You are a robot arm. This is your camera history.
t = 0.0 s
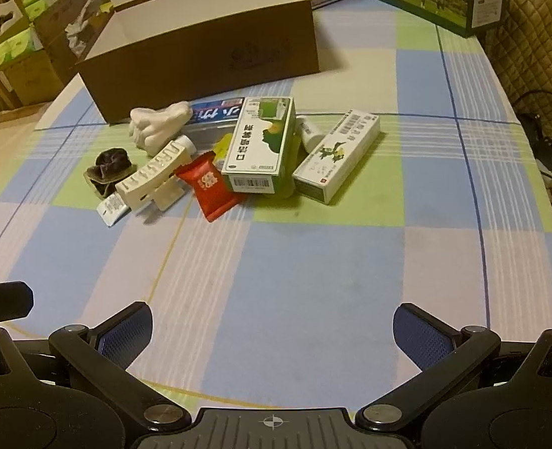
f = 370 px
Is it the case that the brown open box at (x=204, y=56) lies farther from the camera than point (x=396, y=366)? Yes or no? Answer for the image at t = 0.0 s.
yes
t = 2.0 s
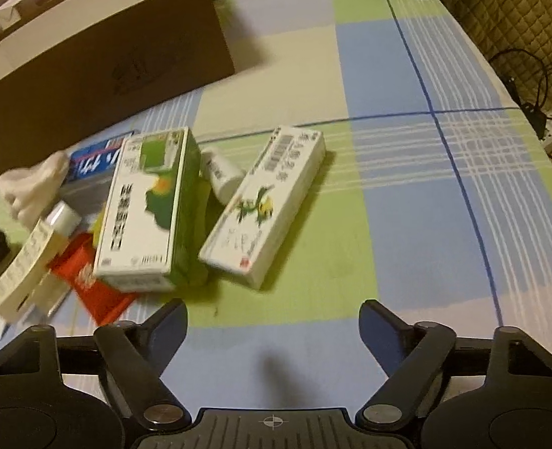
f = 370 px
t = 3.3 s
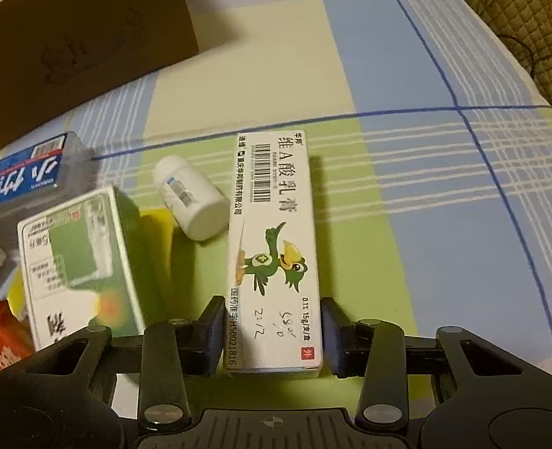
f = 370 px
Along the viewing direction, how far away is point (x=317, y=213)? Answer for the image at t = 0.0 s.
Depth: 36.0 cm.
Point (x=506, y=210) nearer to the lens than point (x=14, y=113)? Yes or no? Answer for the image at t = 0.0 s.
yes
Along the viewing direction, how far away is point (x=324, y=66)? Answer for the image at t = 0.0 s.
The depth is 52.2 cm.
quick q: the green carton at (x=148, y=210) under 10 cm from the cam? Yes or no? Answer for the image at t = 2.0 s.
no
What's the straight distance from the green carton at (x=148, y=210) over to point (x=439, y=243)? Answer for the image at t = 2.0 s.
Best guess: 19.1 cm.
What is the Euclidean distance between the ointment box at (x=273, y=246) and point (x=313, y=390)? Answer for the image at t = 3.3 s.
I'd say 6.8 cm.
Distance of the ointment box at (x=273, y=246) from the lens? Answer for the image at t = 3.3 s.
It's about 14.5 cm away.
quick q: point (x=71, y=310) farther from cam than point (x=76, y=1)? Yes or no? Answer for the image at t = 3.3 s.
no
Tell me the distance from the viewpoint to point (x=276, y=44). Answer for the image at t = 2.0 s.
Approximately 39.8 cm.
